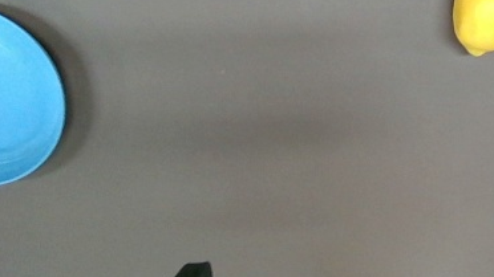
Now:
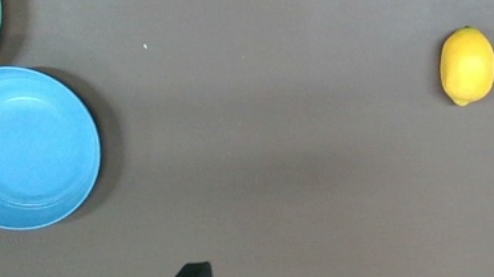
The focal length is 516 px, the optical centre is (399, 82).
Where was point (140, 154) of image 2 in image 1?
[110, 104]
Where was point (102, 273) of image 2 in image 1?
[75, 233]
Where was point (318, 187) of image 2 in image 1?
[312, 144]
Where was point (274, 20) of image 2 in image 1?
out of view
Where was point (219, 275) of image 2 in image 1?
[204, 236]
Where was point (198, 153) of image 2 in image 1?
[177, 104]
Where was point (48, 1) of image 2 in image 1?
out of view
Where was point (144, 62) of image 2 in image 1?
[110, 0]
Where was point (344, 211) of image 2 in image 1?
[341, 170]
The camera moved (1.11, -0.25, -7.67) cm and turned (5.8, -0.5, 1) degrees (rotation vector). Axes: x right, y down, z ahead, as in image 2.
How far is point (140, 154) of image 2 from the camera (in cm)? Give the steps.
In image 1: (110, 104)
Lens distortion: small
Corrected for the turn = (110, 104) rotated by (-5.8, 0.5, -1) degrees = (114, 162)
Disparity in x = 114 − 140 = -26 px
Pixels from centre = 114 − 399 = -285 px
Depth = (focal length × move right − pixels from centre × move ahead) / disparity = (516 × 1.11 − (-285) × (-7.67)) / (-26) = (572.76 − 2185.95) / (-26) = -1613.19 / (-26) = 62.0 cm
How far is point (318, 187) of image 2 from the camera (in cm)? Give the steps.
In image 1: (312, 144)
Lens distortion: small
Corrected for the turn = (312, 144) rotated by (-5.8, 0.5, -1) degrees = (317, 199)
Disparity in y = 199 − 187 = 12 px
Pixels from centre = 199 − 82 = 117 px
Depth = (focal length × move down − pixels from centre × move ahead) / disparity = (516 × (-0.25) − 117 × (-7.67)) / 12 = (-129 − (-897.39)) / 12 = 768.39 / 12 = 64.0 cm
